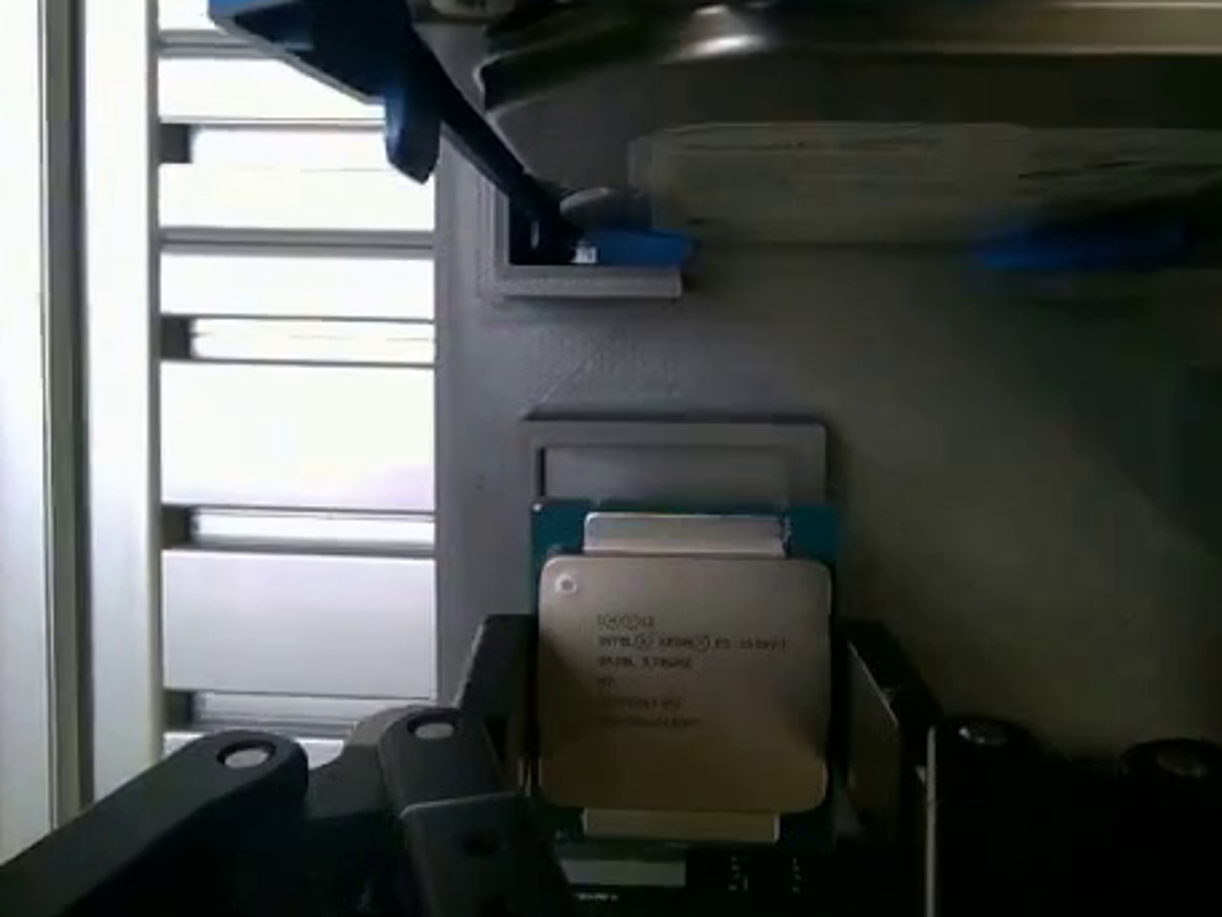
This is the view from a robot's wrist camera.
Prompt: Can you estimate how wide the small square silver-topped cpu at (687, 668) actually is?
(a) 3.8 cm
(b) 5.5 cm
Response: (a)

